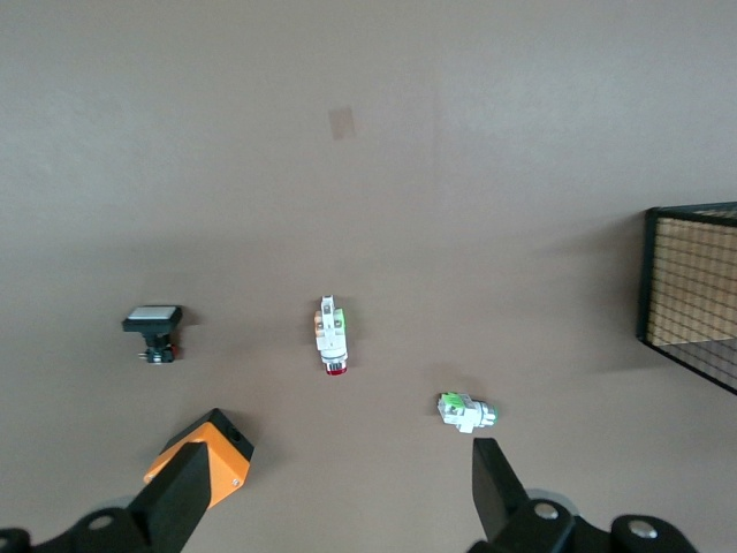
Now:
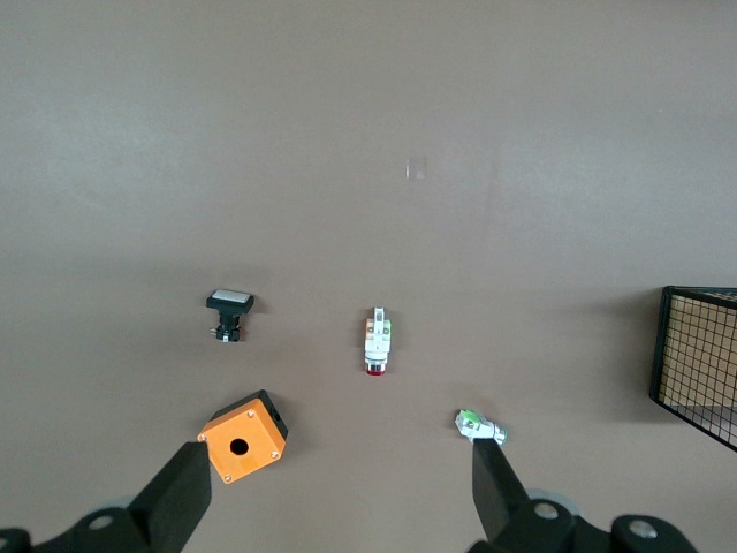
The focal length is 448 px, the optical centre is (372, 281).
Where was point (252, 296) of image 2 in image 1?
[179, 308]
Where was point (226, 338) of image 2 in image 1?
[158, 360]
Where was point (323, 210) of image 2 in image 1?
[239, 194]
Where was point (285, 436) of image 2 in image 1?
[249, 455]
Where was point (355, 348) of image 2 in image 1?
[309, 346]
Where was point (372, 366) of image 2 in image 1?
[331, 366]
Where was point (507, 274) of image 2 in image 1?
[471, 233]
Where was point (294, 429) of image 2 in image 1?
[260, 443]
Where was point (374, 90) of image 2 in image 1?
[271, 34]
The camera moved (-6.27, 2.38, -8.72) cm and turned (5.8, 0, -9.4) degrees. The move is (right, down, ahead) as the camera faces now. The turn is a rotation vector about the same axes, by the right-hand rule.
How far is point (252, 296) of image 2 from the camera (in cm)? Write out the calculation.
Match in image 1: (179, 308)
Lens distortion: small
With the camera's turn undone = (179, 308) rotated by (-5.8, 0, 9.4) degrees = (172, 321)
Parallax in x = 172 - 252 = -80 px
Pixels from centre = 172 - 372 = -200 px
Depth = (focal length * move right - pixels from centre * move ahead) / parallax = (448 * (-6.27) - (-200) * (-8.72)) / (-80) = (-2808.96 - 1744) / (-80) = -4552.96 / (-80) = 56.9 cm
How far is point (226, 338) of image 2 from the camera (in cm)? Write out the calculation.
Match in image 1: (158, 360)
Lens distortion: small
With the camera's turn undone = (158, 360) rotated by (-5.8, 0, 9.4) degrees = (140, 370)
Parallax in x = 140 - 226 = -86 px
Pixels from centre = 140 - 372 = -232 px
Depth = (focal length * move right - pixels from centre * move ahead) / parallax = (448 * (-6.27) - (-232) * (-8.72)) / (-86) = (-2808.96 - 2023.04) / (-86) = -4832 / (-86) = 56.2 cm
